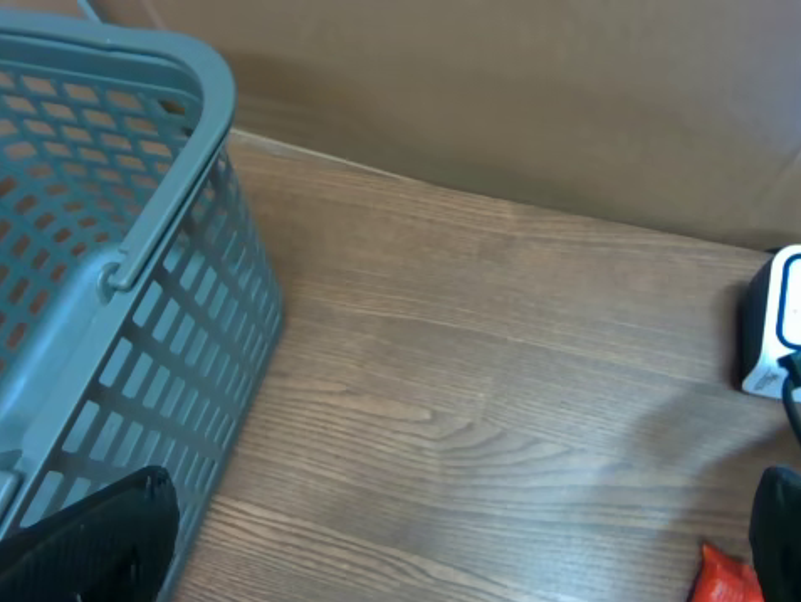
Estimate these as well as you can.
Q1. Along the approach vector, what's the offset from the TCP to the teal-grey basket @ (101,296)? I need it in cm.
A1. Around 18.0 cm

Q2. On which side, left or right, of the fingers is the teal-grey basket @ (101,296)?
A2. Left

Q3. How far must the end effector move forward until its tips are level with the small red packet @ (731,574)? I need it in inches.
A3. Around 8.7 in

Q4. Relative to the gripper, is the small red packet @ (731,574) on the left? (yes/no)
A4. No

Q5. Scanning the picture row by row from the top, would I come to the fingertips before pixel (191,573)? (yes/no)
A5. Yes

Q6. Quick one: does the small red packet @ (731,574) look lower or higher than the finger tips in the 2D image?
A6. Lower

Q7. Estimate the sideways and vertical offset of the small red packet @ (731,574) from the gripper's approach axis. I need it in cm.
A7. 21.9 cm right and 30.9 cm down

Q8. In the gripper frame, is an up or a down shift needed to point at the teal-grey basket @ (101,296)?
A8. Down

